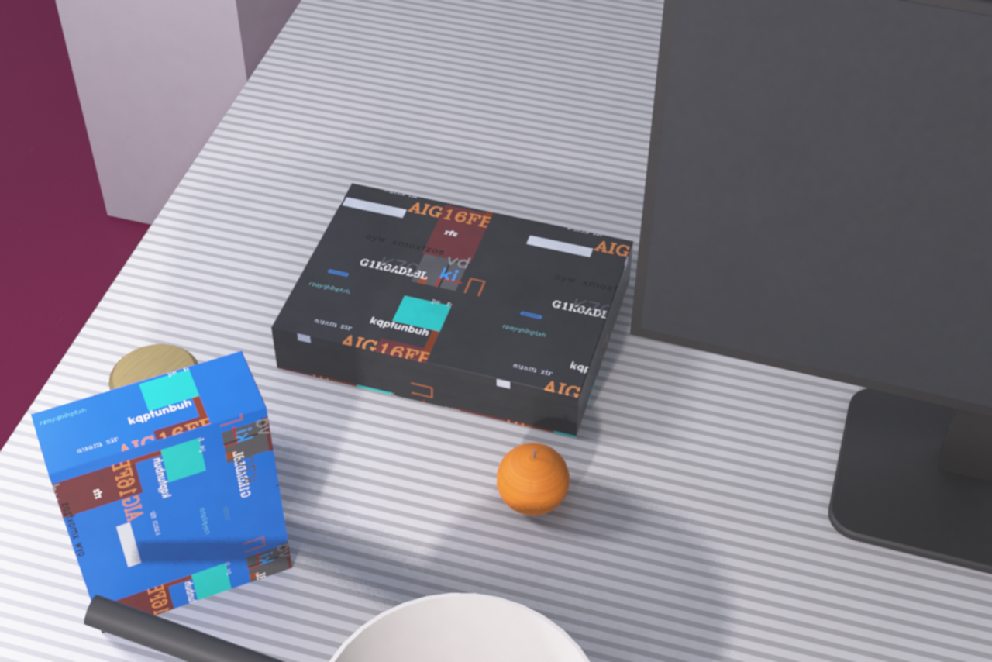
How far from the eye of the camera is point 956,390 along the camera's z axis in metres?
1.203

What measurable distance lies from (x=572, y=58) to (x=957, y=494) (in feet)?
2.277

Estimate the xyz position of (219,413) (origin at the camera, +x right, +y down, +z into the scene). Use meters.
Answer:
(-0.197, 0.059, 1.074)

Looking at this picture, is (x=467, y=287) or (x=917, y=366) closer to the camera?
(x=917, y=366)

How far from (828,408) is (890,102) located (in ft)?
1.272

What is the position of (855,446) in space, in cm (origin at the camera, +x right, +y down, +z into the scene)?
(31.1, 10.0, 130.4)

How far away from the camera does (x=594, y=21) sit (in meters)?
1.755

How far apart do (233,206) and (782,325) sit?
0.602 meters

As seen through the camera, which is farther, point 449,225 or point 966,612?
point 449,225

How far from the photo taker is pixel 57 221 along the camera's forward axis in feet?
8.560

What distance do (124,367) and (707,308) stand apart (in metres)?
0.477

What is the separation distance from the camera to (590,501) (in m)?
1.274

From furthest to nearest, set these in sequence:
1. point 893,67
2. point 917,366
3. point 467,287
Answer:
point 467,287 > point 917,366 > point 893,67

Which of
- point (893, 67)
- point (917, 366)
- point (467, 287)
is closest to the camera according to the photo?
point (893, 67)

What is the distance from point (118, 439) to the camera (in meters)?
1.058

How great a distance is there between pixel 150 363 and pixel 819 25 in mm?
594

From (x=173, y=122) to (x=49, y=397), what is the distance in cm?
113.6

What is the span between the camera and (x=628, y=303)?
1436 millimetres

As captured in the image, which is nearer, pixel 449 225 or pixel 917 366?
pixel 917 366

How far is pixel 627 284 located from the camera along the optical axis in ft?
4.733

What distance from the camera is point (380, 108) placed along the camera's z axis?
163.9 centimetres

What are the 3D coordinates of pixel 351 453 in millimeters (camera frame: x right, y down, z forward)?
(-126, 107, 1308)

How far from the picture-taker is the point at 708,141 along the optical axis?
3.620 feet
